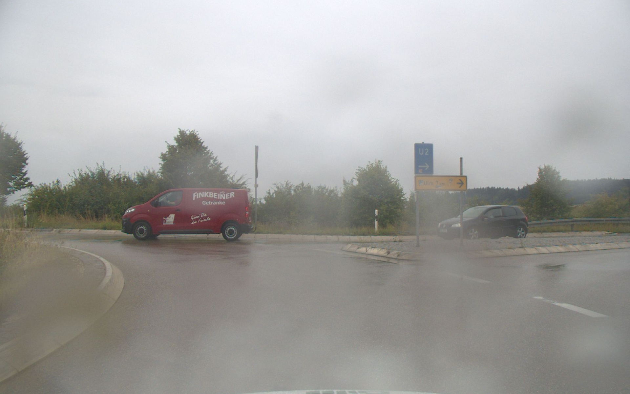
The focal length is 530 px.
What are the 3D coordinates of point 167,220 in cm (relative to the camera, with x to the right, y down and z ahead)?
(-568, 95, 1968)

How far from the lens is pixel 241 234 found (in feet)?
65.3

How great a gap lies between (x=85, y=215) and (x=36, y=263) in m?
22.9

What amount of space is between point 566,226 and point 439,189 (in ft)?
57.2

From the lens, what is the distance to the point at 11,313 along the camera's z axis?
19.6 ft

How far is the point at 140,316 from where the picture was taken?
6.72 metres

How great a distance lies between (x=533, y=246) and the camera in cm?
1601

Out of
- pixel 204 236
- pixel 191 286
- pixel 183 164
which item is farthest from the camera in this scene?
pixel 183 164

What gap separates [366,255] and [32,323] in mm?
10979

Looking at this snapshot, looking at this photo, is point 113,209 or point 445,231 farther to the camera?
point 113,209

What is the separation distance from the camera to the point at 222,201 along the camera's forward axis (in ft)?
65.1

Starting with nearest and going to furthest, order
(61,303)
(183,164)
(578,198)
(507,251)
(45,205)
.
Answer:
(61,303) → (507,251) → (183,164) → (45,205) → (578,198)

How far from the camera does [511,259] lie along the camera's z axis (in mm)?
15070

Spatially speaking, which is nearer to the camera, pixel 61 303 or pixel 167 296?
pixel 61 303

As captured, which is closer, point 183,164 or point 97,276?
point 97,276

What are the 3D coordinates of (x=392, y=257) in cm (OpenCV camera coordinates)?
(195, 164, 1434)

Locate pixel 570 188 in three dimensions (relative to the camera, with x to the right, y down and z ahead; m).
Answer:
(18.40, -0.35, 39.03)

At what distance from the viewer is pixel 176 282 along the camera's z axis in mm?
9532

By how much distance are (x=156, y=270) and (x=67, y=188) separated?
81.6ft

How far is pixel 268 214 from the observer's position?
31.0 meters

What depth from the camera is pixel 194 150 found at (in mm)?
29647

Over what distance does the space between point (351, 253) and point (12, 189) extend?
27541mm

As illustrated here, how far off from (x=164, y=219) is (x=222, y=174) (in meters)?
11.6
